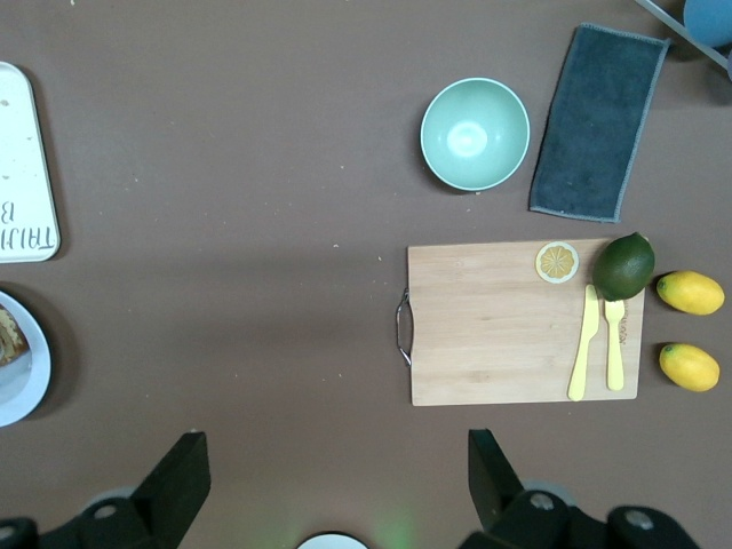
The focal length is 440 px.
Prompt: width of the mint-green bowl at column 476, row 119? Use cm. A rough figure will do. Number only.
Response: 13

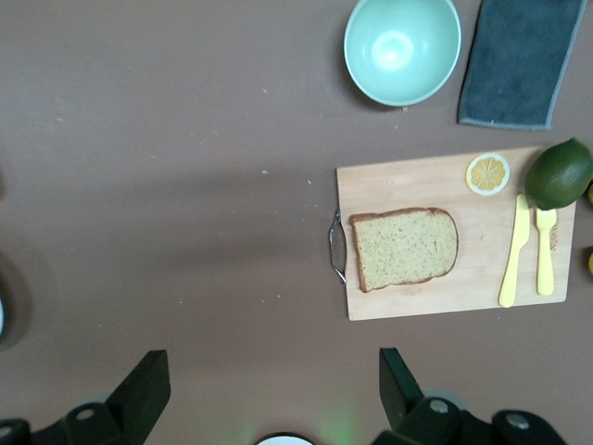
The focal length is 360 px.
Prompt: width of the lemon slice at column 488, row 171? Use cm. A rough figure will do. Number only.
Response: 6

